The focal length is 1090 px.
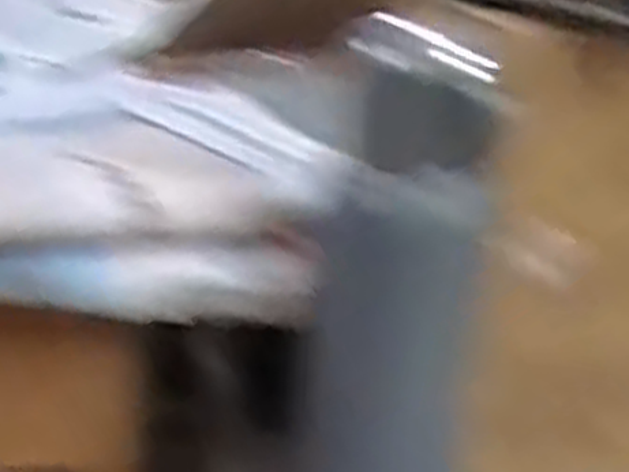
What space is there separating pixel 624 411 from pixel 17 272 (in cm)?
34.3

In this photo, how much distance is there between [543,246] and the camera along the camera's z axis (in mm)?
592

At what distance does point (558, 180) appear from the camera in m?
0.575

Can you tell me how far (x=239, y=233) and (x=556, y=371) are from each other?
198 mm

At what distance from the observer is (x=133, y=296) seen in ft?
1.783

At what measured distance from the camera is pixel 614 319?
2.044 ft

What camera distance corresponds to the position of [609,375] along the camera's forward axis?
63.6 centimetres

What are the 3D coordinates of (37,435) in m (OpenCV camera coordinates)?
(-0.171, 0.123, 0.650)

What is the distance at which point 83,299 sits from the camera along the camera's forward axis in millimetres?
539

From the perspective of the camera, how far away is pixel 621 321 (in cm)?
62.5

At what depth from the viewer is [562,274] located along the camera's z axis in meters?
0.604

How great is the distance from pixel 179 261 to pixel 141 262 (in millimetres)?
19

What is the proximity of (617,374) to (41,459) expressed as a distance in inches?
13.13

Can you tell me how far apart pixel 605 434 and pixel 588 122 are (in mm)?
188

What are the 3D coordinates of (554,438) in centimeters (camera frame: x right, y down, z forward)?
(12.7, 11.2, 64.4)

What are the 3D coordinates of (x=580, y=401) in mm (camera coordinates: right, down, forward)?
(140, 91, 638)

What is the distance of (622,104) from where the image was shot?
0.564m

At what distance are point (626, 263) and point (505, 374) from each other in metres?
0.085
